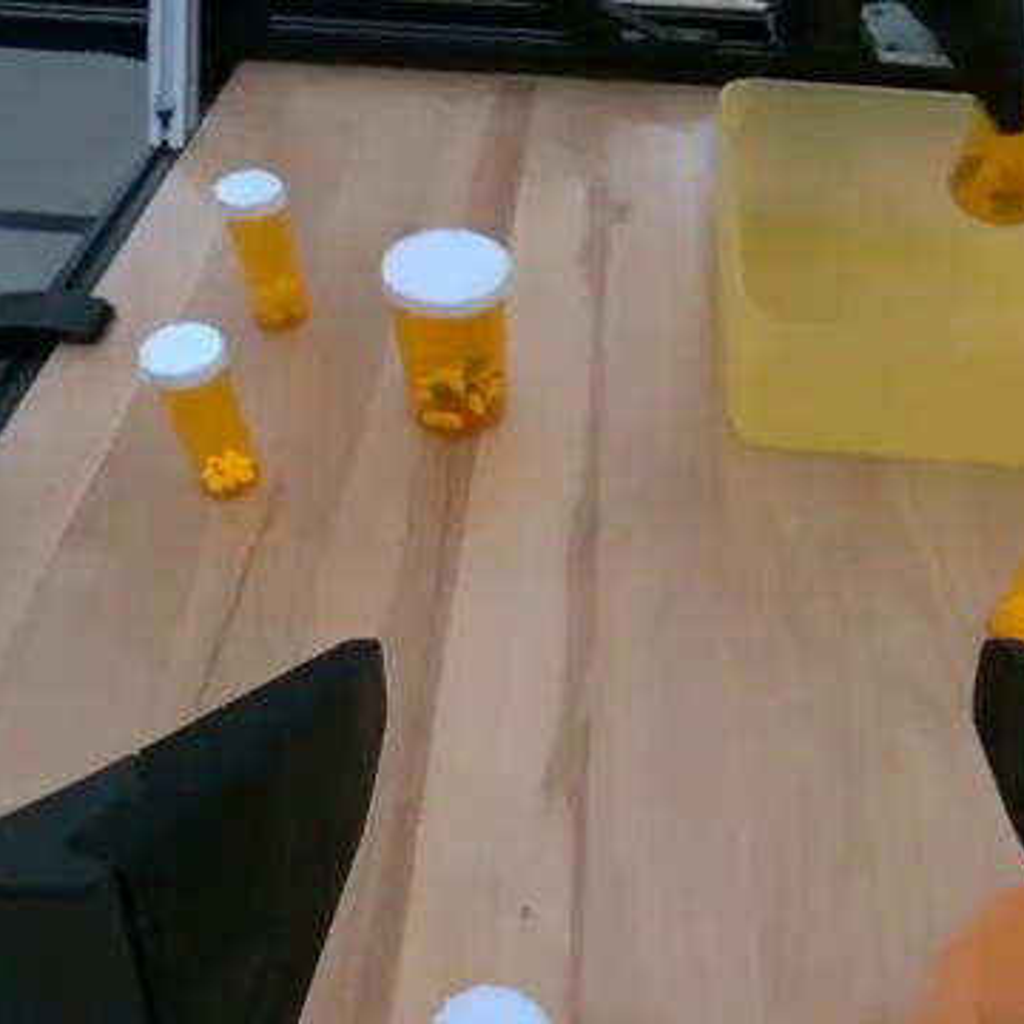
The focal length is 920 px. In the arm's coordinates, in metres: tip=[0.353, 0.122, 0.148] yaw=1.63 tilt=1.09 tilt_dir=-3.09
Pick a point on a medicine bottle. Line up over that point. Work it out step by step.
Medicine bottle: at (183, 368)
Where the gripper would land: (621, 1022)
Error right in the image: about -0.138 m
Error up in the image: about 0.170 m
Image right, in the arm's axes = (cos(yaw), sin(yaw)) = (cos(1.63), sin(1.63)) = (-0.059, 0.998)
Image up, in the arm's axes = (-sin(yaw), cos(yaw)) = (-0.998, -0.059)
Move = error right * image right + error up * image up = -0.138 * (-0.059, 0.998) + 0.170 * (-0.998, -0.059) = (-0.162, -0.148) m
Goal = tip + move = (0.353, 0.122) + (-0.162, -0.148) = (0.191, -0.026) m
Length of the move = sqrt((-0.162)^2 + (-0.148)^2) = 0.219 m
Lined up to begin with (within 0.02 m)? 0.219 >= 0.02, so no
